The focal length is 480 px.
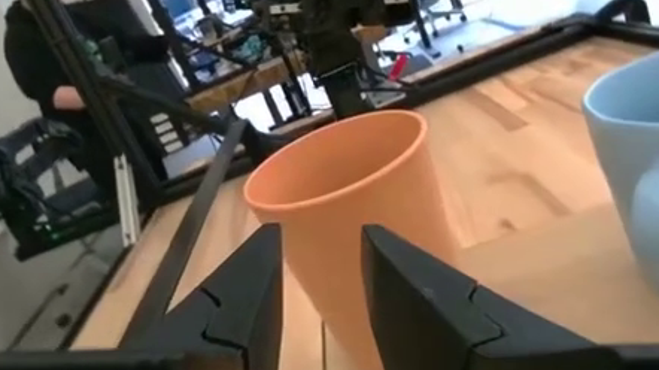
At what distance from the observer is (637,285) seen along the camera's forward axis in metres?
0.259

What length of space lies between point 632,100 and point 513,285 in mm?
115

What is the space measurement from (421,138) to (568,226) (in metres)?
0.169

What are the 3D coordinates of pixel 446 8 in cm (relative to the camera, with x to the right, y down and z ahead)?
(102.4, -156.1, 432.0)

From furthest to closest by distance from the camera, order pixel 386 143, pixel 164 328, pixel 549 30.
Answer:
pixel 549 30 > pixel 386 143 > pixel 164 328

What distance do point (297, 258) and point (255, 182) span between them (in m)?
0.045

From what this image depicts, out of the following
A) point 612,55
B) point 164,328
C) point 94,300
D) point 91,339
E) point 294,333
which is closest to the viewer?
point 164,328

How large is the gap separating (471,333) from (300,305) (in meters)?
0.367

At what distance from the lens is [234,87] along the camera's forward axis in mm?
1787

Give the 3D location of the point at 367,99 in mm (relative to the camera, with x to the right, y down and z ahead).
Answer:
(58, -134, 764)

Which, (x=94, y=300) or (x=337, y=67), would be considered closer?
(x=94, y=300)

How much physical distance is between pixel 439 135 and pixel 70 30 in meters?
0.572

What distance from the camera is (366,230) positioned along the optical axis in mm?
106

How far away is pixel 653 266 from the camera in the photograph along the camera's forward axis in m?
0.192

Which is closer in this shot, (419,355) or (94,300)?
(419,355)

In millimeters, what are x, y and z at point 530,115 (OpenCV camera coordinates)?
(231, -81, 583)

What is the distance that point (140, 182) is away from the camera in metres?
0.784

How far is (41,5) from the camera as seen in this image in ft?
2.250

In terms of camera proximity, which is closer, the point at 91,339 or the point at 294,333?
the point at 294,333

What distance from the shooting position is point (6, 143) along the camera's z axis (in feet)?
2.713

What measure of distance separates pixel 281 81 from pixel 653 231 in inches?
65.53

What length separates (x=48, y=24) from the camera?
0.695 m

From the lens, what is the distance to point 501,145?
1.777 ft
